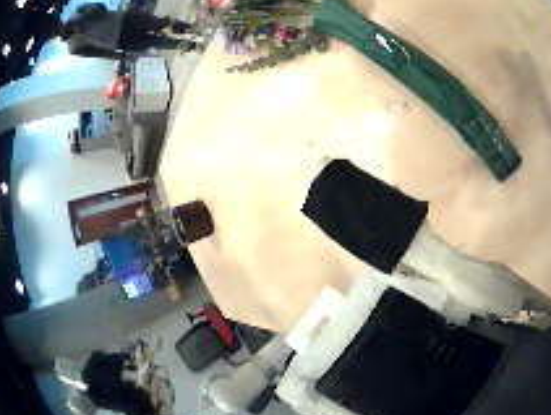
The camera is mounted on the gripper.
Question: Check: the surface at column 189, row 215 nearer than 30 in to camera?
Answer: Yes

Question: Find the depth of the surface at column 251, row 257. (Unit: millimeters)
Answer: It's 498 mm away.

